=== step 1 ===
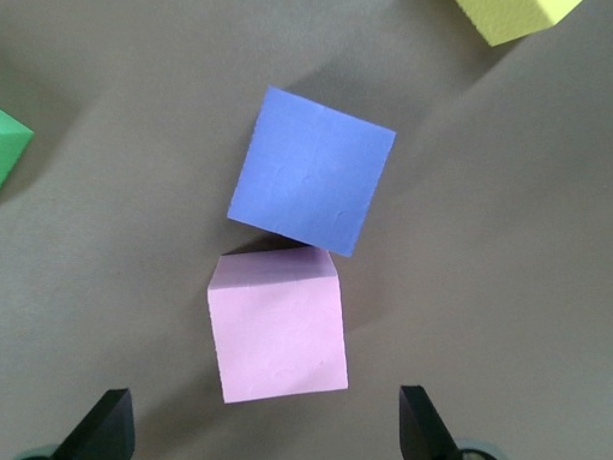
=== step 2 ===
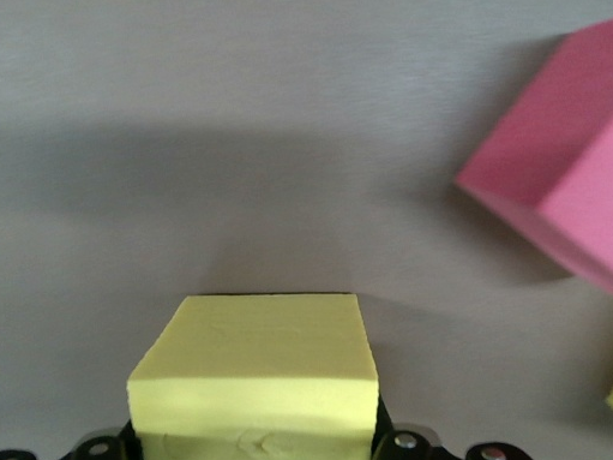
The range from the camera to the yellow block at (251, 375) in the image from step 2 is 11 centimetres.
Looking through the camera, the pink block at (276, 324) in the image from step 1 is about 21 centimetres away.
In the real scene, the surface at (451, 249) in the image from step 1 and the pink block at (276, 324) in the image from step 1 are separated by 12 centimetres, point to point.
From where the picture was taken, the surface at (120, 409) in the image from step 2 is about 18 centimetres away.
